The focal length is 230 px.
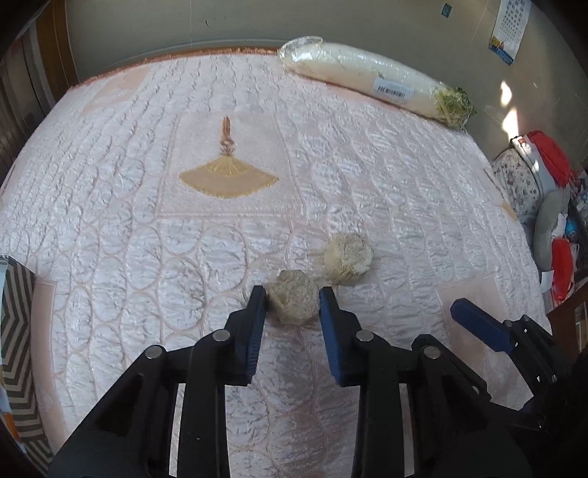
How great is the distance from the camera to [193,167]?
0.16m

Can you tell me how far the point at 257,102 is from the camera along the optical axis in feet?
0.72

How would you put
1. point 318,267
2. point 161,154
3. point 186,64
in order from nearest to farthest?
point 318,267 < point 161,154 < point 186,64

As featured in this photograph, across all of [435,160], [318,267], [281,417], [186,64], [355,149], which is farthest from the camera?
[186,64]

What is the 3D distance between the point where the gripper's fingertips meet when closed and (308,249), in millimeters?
35

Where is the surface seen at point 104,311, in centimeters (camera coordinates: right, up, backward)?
(-11.8, -4.5, -10.3)

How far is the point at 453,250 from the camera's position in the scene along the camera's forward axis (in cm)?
16.8

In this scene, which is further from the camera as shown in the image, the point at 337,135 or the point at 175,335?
the point at 337,135

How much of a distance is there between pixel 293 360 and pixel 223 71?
0.36 metres

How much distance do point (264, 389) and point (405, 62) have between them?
2.520 ft

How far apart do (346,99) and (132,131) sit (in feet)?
0.85

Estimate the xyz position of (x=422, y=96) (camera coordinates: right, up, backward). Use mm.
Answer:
(189, 206, -235)

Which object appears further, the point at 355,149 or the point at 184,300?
the point at 355,149

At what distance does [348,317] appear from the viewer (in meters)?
0.09

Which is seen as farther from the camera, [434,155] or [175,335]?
[434,155]

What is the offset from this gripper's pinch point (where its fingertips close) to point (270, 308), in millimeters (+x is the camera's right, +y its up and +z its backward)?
(-10, -1, 16)

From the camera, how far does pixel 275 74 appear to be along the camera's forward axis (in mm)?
265

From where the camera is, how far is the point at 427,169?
0.702ft

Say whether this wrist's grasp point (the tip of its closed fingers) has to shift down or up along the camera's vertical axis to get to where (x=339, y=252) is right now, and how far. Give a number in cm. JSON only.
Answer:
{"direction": "up", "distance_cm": 2.8}

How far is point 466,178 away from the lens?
0.744ft

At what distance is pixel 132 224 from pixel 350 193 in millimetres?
168

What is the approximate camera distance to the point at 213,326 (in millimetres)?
115

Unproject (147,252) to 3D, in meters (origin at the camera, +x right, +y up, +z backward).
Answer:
(-0.093, -0.007, -0.127)

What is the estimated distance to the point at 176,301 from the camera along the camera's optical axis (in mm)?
117

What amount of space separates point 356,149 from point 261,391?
215 mm

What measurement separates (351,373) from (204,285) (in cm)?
9.5

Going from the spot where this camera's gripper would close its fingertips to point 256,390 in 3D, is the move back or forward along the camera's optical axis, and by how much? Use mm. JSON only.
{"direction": "back", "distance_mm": 28}
